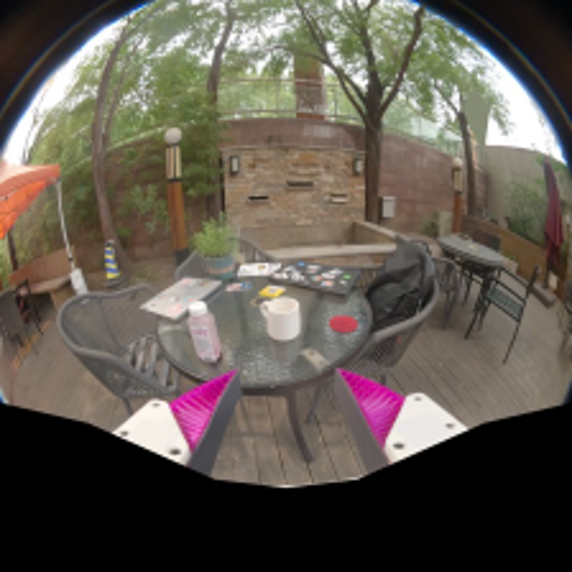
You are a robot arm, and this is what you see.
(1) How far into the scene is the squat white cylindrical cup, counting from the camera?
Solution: About 0.59 metres.
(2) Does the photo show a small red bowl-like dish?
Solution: Yes.
